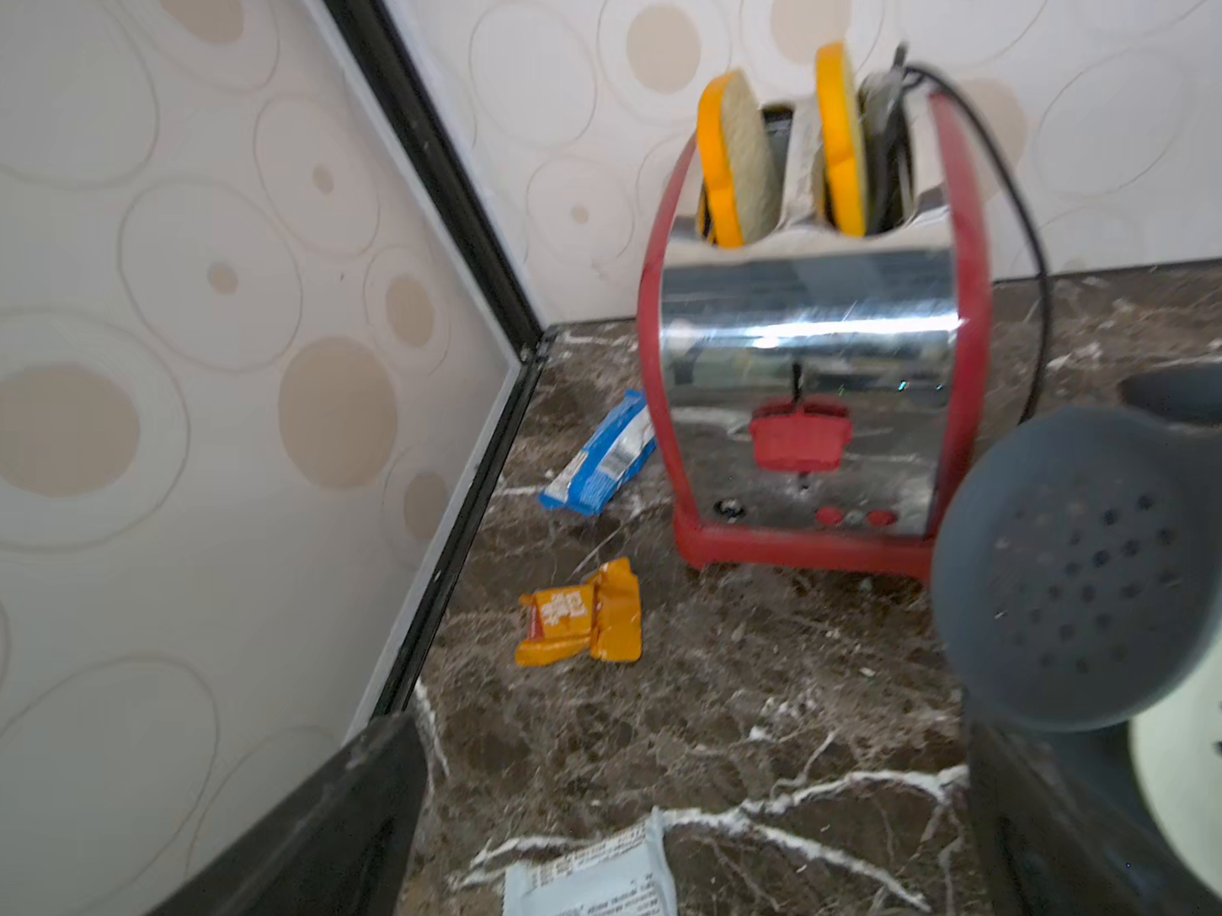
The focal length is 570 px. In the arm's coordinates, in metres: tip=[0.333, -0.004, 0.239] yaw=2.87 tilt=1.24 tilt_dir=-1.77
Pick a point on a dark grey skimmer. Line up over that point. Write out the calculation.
Dark grey skimmer: at (1086, 573)
Spot straight below the gripper: (794, 906)
Gap right in the image ≈ 0.107 m
Gap up in the image ≈ 0.058 m
Image right, in the arm's axes = (cos(yaw), sin(yaw)) = (cos(2.87), sin(2.87)) = (-0.963, 0.268)
Image up, in the arm's axes = (-sin(yaw), cos(yaw)) = (-0.268, -0.963)
Move = gap right * image right + gap up * image up = 0.107 * (-0.963, 0.268) + 0.058 * (-0.268, -0.963) = (-0.119, -0.027) m
Target = tip + move = (0.333, -0.004) + (-0.119, -0.027) = (0.214, -0.031) m
Distance to move = sqrt((-0.119)^2 + (-0.027)^2) = 0.122 m
Lined up before the move (within 0.02 m)? 0.122 >= 0.02, so no
